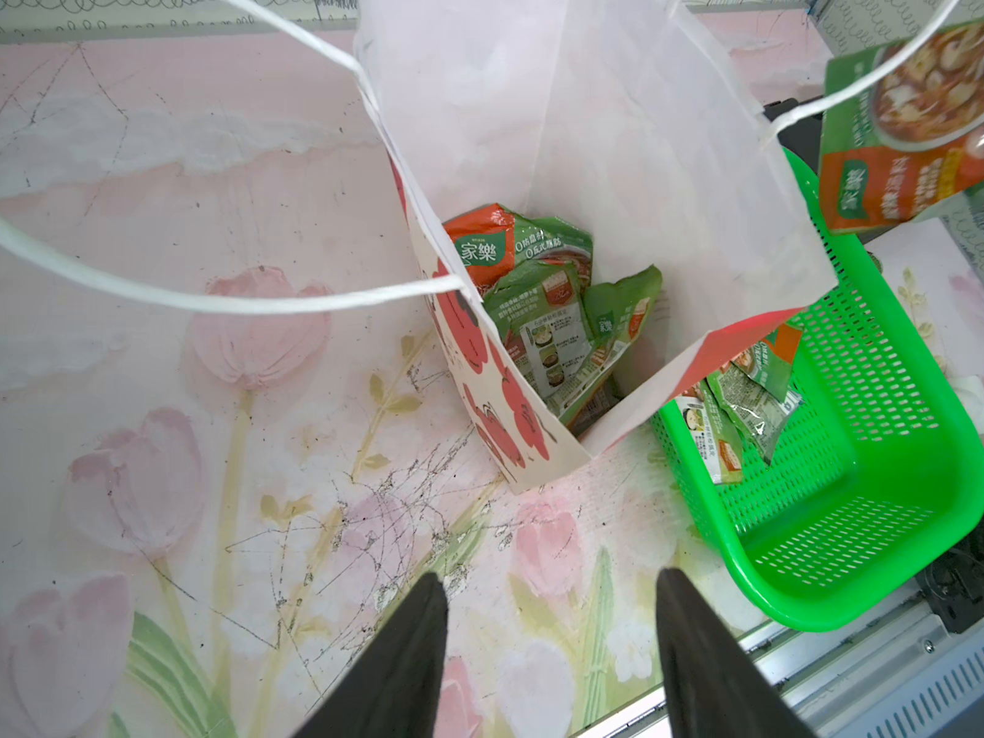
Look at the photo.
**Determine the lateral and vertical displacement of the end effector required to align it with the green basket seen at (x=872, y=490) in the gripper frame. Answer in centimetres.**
31.2 cm right; 19.9 cm down

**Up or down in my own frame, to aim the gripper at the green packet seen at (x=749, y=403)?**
down

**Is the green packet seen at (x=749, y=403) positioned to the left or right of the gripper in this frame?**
right

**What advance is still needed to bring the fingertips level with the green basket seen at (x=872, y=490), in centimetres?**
~24.1 cm

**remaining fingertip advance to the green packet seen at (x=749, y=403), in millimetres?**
~254 mm

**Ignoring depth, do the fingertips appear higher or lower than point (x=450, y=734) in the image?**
higher

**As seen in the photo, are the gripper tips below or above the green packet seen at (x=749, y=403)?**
below

